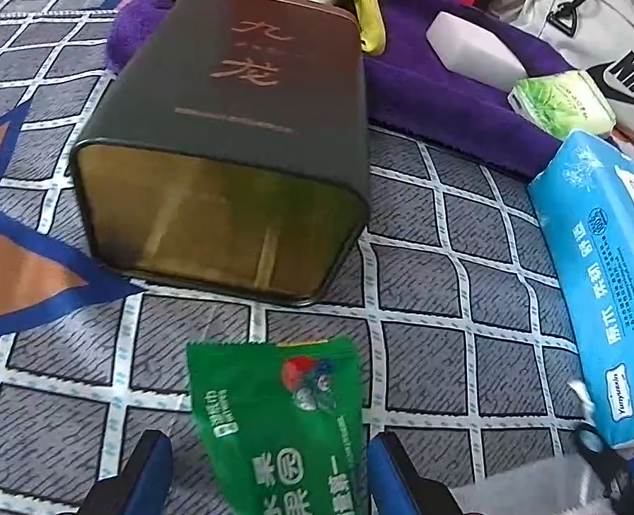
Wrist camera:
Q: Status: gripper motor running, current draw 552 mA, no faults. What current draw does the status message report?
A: 552 mA
Q: Is distance camera to the spot at pixel (395, 217) smaller than 10 centimetres? (Y/N)
A: N.
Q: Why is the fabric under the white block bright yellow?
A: It isn't yellow; the fabric under the white block is purple.
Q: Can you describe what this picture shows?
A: A gripper reaches toward a green packet on a grey, grid-patterned cloth, with a dark tin, a blue pack and a purple fabric item nearby.
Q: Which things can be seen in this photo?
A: There is a dark tin, a green packet, a blue pack, a white block, a small green-and-white item and purple fabric on a patterned cloth.
